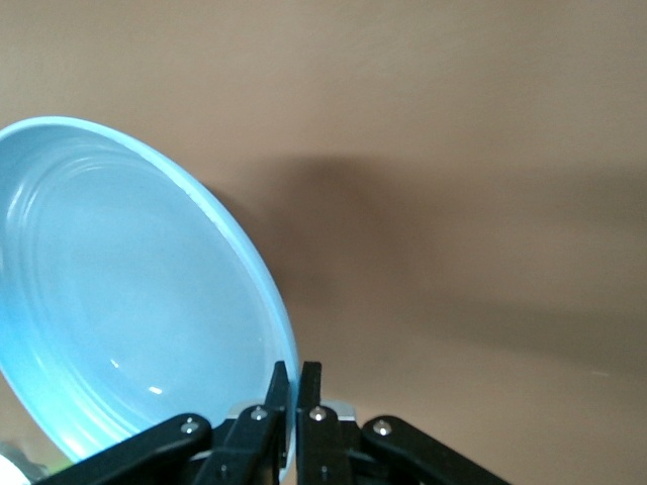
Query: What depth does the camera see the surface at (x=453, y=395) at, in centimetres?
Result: about 29.4 cm
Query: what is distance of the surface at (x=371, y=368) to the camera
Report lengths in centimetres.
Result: about 31.5 cm
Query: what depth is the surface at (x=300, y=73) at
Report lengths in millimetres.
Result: about 258 mm
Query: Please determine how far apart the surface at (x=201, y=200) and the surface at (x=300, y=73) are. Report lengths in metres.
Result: about 0.161 m
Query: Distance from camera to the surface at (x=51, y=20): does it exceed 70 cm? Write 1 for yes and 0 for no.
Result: 0
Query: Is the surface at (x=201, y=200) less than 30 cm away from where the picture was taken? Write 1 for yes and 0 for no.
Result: 1
